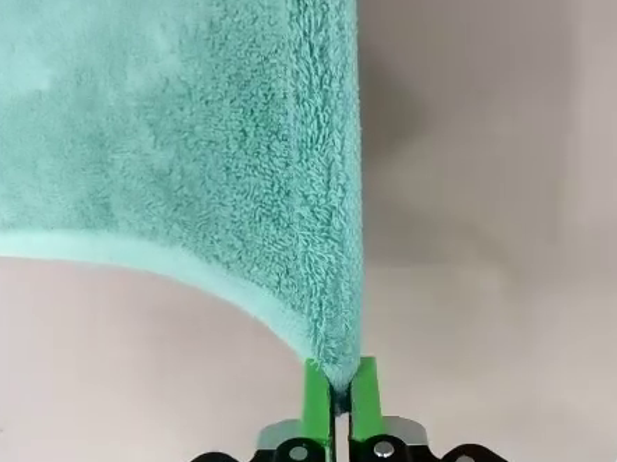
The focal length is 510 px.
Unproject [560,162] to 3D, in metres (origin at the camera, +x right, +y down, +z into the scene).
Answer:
(0.103, -0.029, 0.189)

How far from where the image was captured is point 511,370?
0.23 m

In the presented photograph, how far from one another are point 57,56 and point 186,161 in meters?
0.09

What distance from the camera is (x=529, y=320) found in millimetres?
217

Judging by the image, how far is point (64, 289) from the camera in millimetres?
288

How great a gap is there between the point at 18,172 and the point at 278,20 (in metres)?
0.17

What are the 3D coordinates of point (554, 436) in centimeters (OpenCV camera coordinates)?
(13.3, 11.1, 23.6)

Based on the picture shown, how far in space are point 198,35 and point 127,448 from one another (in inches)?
11.32

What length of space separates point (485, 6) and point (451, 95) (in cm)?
3.9

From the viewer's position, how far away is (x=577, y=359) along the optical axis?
8.56 inches

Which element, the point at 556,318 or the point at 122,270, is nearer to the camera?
the point at 556,318

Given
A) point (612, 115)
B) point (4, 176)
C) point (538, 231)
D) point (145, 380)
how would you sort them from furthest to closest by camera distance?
point (145, 380) → point (4, 176) → point (538, 231) → point (612, 115)

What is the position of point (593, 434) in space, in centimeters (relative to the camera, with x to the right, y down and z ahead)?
(15.5, 11.0, 22.9)

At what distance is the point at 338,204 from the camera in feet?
0.44

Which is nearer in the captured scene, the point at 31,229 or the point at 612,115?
the point at 612,115

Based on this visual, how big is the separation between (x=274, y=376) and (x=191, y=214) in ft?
0.33

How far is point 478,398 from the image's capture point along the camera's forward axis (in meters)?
0.24

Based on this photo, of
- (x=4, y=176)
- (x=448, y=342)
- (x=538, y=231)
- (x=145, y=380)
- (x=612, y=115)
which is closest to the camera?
(x=612, y=115)

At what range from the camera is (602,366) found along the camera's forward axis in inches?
8.46

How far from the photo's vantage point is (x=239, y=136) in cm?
21.0

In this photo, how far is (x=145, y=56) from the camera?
0.689 feet

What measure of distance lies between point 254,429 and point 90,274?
0.439 ft

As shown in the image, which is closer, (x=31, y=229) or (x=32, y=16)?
(x=32, y=16)
